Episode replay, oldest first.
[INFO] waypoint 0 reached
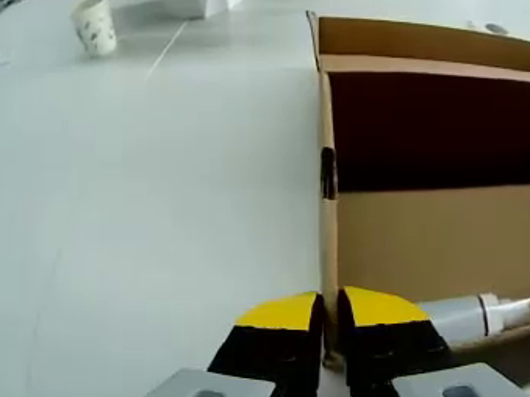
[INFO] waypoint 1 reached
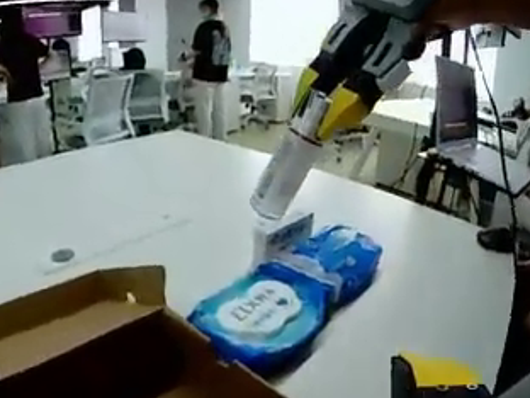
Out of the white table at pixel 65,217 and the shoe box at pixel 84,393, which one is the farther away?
The more distant is the white table.
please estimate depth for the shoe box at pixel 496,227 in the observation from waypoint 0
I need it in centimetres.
The depth is 19.7cm.
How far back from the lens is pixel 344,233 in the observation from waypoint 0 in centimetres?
That's 21.5cm.
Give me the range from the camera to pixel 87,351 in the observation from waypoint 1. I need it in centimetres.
I'd say 24.4cm.
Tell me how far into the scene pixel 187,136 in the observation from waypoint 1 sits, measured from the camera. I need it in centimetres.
Pixel 187,136 in the observation from waypoint 1 sits about 123.1cm away.
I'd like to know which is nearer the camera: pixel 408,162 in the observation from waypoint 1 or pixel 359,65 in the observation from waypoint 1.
Pixel 359,65 in the observation from waypoint 1 is closer to the camera.
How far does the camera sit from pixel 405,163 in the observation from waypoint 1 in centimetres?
It's 258.5cm away.
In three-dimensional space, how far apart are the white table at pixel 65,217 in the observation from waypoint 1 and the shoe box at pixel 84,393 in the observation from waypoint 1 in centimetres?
Best guess: 45.9cm.
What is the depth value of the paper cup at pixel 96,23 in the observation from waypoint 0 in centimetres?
Its depth is about 38.7cm.
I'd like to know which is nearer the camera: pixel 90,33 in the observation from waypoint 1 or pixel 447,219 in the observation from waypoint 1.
Pixel 447,219 in the observation from waypoint 1 is closer to the camera.
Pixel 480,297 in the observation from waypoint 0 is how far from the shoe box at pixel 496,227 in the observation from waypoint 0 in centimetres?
About 7.5cm.
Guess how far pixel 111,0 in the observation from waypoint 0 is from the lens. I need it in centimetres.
It's 61.2cm away.
